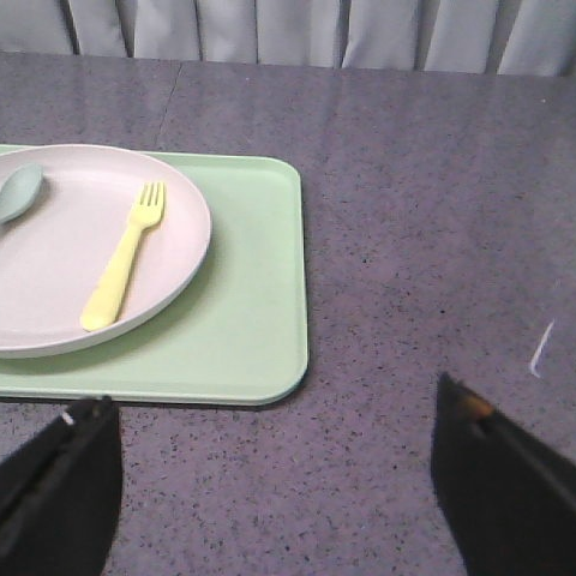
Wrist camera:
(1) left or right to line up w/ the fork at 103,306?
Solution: left
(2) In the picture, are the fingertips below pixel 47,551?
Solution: no
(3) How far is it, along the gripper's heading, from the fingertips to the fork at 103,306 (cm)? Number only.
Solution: 26.2
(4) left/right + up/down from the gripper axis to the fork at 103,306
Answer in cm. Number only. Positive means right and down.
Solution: -11.0, 8.7
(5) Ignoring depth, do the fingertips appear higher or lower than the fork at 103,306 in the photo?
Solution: lower
